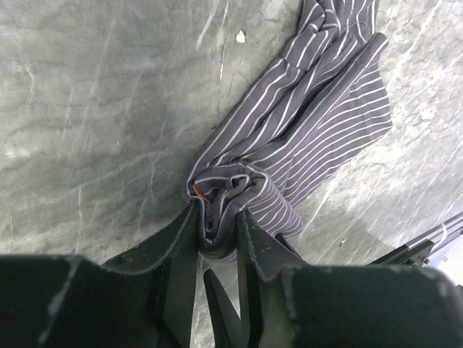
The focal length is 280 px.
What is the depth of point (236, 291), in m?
0.23
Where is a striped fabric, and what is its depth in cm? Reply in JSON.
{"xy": [315, 108], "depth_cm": 15.7}
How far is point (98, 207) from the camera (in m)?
0.13
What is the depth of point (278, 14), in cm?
13.8
